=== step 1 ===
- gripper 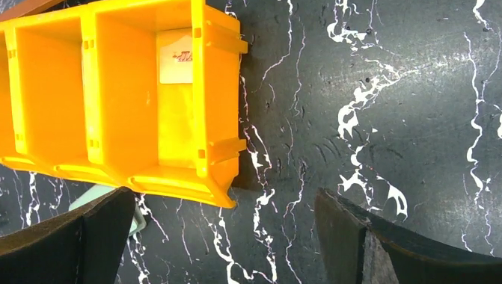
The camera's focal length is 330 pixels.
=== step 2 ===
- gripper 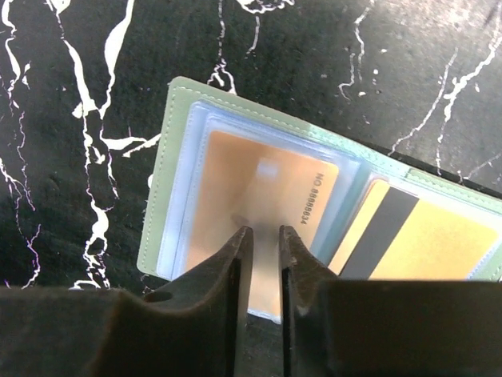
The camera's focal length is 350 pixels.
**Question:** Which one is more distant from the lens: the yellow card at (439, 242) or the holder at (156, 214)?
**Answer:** the holder

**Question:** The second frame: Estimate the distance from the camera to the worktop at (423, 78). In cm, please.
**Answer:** ~12.3 cm

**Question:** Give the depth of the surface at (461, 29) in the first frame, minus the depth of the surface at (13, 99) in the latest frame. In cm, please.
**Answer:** 6.2 cm

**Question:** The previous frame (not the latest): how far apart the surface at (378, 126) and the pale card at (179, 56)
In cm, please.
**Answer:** ~20.2 cm

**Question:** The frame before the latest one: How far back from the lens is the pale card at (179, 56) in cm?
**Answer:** ~33.2 cm

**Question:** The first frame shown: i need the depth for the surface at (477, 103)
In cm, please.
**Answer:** ~23.2 cm

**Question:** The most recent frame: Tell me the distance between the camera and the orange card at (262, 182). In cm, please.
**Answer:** ~14.8 cm

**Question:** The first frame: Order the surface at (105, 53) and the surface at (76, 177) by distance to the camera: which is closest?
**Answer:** the surface at (105, 53)

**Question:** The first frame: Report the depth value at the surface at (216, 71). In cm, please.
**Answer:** ~25.3 cm

